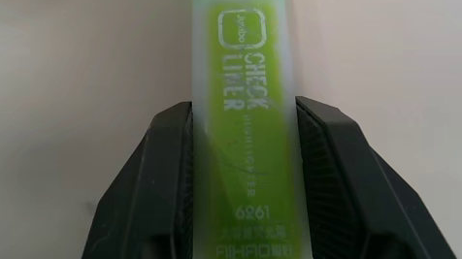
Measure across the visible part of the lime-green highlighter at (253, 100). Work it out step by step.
Physical size ≈ 2.2 cm
Edge pixels: (193, 100), (294, 100)
Size in the image = 294 - 193 = 101 px
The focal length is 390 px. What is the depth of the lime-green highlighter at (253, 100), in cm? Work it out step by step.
Distance = focal length · physical size / size in the image = 390 · 2.2 / 101 = 8.5 cm
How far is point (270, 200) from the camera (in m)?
0.078
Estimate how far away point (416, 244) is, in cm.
5.8
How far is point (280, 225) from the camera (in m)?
0.077
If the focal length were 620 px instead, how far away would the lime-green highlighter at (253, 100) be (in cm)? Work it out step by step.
Distance = focal length · physical size / size in the image = 620 · 2.2 / 101 = 13.5 cm
